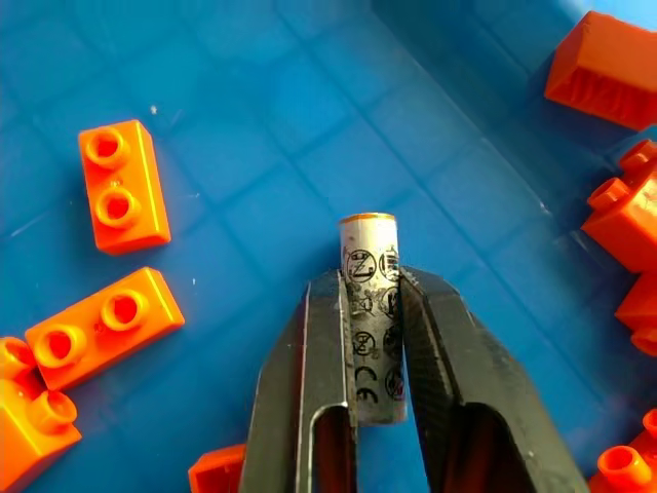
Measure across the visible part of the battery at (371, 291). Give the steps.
Actual size ~ 4.6 cm
Endpoints: (367, 213), (378, 423)
Size in pixels = sqrt((378 - 367)**2 + (423 - 213)**2) = 210 px
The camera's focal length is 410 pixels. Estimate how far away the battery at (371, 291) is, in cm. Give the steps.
Distance = focal length * actual size / size in pixels = 410 * 4.6 / 210 = 9.0 cm
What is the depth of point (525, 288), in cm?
10.8
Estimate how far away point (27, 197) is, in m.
0.106
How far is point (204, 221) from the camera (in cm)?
10.7
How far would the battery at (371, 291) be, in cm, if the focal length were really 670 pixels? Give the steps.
Distance = focal length * actual size / size in pixels = 670 * 4.6 / 210 = 14.7 cm
